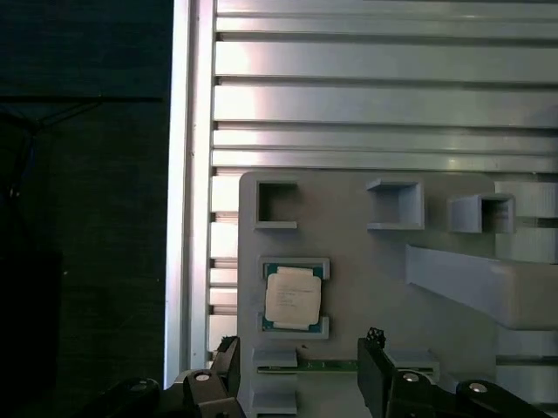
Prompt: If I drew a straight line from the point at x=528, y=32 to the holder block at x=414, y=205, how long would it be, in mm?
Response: 200 mm.

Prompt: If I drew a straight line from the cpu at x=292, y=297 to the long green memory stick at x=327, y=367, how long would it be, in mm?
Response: 61 mm.

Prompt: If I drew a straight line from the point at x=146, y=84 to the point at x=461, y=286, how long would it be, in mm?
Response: 1189 mm.

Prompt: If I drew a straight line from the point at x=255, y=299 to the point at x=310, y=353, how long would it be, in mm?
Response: 64 mm.

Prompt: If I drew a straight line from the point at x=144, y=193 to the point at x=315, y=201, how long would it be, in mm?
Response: 968 mm.

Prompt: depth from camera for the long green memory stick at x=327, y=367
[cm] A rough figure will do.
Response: 27 cm.

